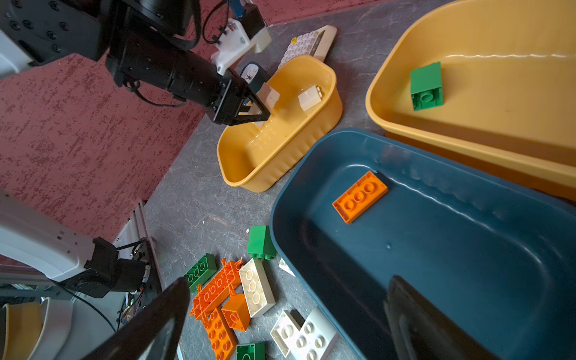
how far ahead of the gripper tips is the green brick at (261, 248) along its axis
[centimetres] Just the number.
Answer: 15.6
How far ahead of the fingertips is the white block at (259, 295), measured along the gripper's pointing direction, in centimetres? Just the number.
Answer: 11.6
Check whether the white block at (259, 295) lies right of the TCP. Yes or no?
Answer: No.
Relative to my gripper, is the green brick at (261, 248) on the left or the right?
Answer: left
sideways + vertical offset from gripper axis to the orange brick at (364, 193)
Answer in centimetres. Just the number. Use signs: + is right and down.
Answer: +10.1, +4.4
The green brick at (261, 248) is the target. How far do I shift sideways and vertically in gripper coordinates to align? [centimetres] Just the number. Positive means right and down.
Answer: -3.6, +12.9
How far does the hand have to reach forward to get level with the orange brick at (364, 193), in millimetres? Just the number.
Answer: 160
